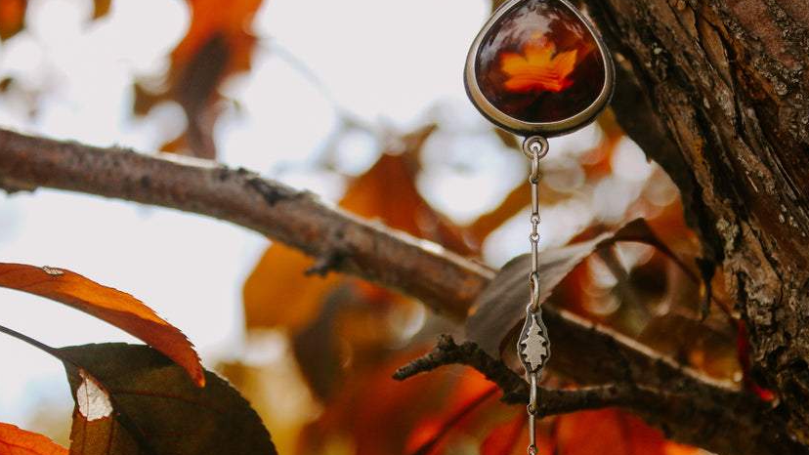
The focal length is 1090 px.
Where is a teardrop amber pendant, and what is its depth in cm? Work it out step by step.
Pixel: (538, 65)
Opposite edges: (490, 17), (590, 120)
Span in pixels = sqrt((590 - 490)^2 + (120 - 17)^2) = 144 px
Actual span: about 2.5 cm
Distance from the camera = focal length * actual span / span in pixels = 1090 * 2.5 / 144 = 18.9 cm
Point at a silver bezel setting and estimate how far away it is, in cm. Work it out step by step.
Pixel: (527, 124)
Opposite edges: (482, 28), (590, 122)
Span in pixels = sqrt((590 - 482)^2 + (122 - 28)^2) = 143 px
Actual span: about 2.5 cm
Distance from the camera = focal length * actual span / span in pixels = 1090 * 2.5 / 143 = 19.1 cm
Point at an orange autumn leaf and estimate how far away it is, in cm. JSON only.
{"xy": [96, 308], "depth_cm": 16.8}
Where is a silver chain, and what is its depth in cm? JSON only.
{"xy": [532, 339], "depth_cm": 18.1}
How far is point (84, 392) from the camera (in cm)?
17.0
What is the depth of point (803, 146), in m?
0.167
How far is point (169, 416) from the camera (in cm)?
17.4
